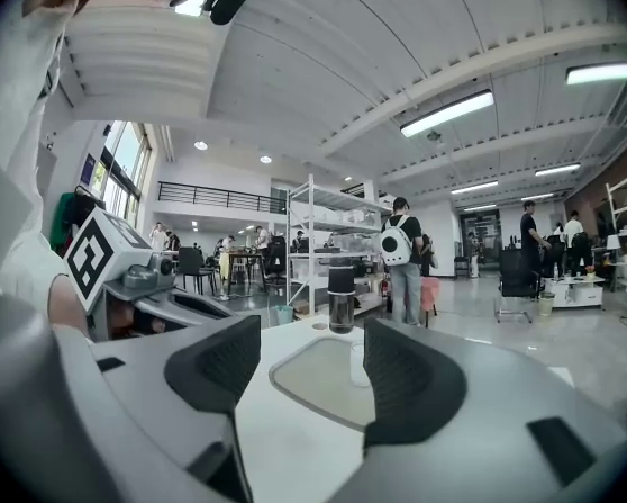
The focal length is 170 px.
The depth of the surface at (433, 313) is 2.4 m.
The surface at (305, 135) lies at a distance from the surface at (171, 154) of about 7.0 m.
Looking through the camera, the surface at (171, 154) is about 5.3 m away.
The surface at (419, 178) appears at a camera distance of 3.9 m.
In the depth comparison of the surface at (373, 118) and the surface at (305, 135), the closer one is the surface at (373, 118).
